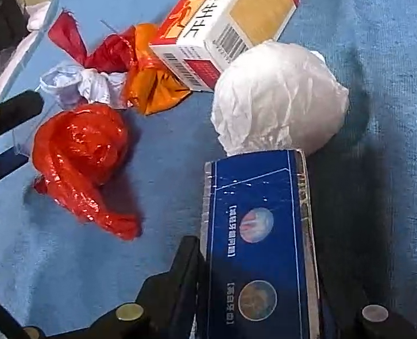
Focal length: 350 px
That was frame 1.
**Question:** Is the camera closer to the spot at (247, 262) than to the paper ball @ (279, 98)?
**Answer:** Yes

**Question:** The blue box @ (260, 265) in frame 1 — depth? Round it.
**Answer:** ~10 centimeters

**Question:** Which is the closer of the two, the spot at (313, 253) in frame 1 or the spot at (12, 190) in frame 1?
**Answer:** The spot at (313, 253) in frame 1

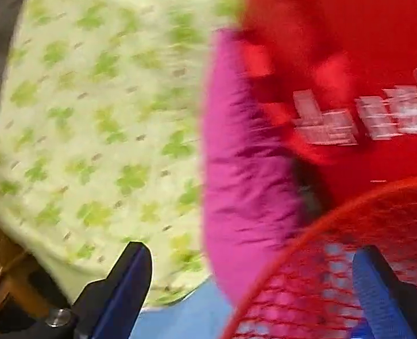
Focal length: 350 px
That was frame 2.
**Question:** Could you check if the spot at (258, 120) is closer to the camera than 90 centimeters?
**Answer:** Yes

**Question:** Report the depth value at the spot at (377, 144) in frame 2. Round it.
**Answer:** ~26 centimeters

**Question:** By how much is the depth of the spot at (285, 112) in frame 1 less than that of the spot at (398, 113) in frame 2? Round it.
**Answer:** 9 centimeters

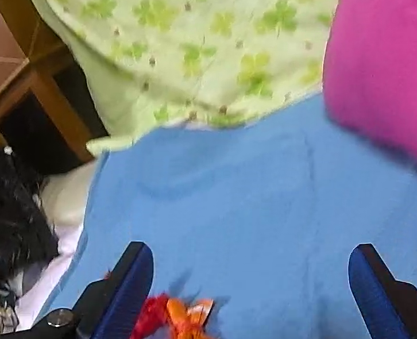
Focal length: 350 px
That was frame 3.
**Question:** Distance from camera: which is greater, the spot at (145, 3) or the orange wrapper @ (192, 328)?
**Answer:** The spot at (145, 3)

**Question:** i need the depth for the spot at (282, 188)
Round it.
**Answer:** ~47 centimeters

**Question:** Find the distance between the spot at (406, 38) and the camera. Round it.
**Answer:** ~28 centimeters

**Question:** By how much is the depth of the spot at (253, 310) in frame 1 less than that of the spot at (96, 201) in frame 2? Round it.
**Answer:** 109 centimeters

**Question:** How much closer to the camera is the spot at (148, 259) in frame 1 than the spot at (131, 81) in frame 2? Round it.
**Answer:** 93 centimeters

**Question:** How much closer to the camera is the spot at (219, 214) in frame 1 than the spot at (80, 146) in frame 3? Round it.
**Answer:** 99 centimeters

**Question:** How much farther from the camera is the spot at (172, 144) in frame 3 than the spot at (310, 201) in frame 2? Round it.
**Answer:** 32 centimeters

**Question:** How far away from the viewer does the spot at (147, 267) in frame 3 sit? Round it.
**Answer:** ~11 centimeters

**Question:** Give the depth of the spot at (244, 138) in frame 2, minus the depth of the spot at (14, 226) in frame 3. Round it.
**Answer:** -39 centimeters

